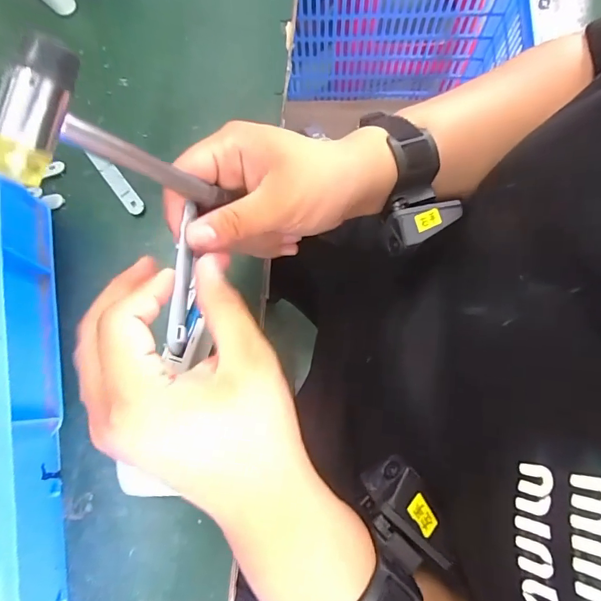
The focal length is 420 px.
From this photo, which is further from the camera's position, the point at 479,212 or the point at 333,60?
the point at 333,60

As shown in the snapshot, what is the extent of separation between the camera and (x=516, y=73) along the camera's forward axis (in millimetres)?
336

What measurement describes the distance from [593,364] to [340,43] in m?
1.043

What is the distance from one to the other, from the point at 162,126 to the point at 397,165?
0.804 feet

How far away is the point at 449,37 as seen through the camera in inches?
38.72

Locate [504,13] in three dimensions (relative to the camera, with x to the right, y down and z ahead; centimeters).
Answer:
(44.3, -62.6, 91.0)

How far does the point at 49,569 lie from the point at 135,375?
0.234m

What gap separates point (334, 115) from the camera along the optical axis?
3.991 feet

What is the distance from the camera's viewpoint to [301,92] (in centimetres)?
116.1

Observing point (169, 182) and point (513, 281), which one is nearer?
point (169, 182)

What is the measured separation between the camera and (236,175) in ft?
0.868

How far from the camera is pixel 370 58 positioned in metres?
1.056

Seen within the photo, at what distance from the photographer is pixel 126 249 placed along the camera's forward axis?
0.375 m

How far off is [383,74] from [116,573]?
1.196 meters

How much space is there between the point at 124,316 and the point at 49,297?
8.07 inches

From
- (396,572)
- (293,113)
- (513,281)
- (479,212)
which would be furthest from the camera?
(293,113)

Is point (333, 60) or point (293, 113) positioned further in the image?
point (293, 113)

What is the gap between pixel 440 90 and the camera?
115.8 cm

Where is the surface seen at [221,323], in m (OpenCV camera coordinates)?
(-0.041, 0.012, 0.214)

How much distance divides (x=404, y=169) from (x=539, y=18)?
4.707 ft

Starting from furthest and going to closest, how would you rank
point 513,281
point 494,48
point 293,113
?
point 293,113 → point 494,48 → point 513,281

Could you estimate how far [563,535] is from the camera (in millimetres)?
184

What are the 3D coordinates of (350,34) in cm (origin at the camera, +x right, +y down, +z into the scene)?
(11.8, -63.2, 98.6)
